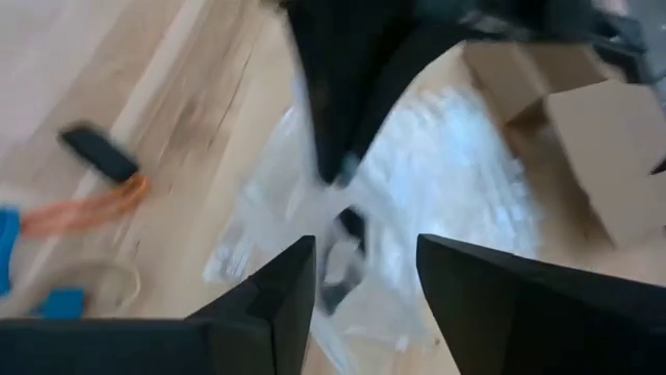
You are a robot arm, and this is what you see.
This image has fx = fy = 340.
How far ahead of your fingertips is the cardboard box @ [622, 152], counting only the way the gripper faces?
=> Depth-wise, along the approach, the cardboard box @ [622, 152] lies in front of the fingers by 0.225 meters.
Looking at the image, is the cardboard box @ [622, 152] situated on the gripper's left or right?
=> Horizontally, the cardboard box @ [622, 152] is offset from the gripper to the right.
